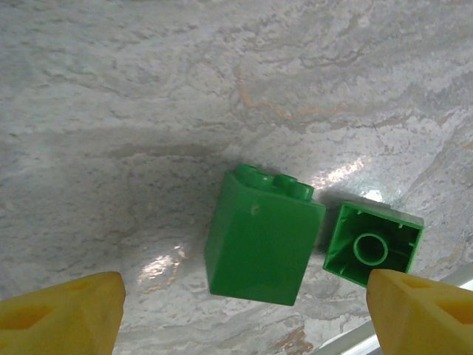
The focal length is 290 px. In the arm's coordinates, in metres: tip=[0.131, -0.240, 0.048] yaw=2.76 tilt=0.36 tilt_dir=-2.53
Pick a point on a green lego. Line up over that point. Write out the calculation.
Green lego: pixel (267, 222)
Where the gripper would land: (241, 280)
Error right in the image: about 0.008 m
Error up in the image: about 0.020 m
Image right, in the arm's axes = (cos(yaw), sin(yaw)) = (cos(2.76), sin(2.76)) = (-0.928, 0.372)
Image up, in the arm's axes = (-sin(yaw), cos(yaw)) = (-0.372, -0.928)
Move = error right * image right + error up * image up = 0.008 * (-0.928, 0.372) + 0.020 * (-0.372, -0.928) = (-0.015, -0.016) m
New position = tip + move = (0.131, -0.240) + (-0.015, -0.016) = (0.116, -0.256) m
Length of the move = sqrt((-0.015)^2 + (-0.016)^2) = 0.022 m
Lined up to begin with (within 0.02 m)? 0.022 >= 0.02, so no
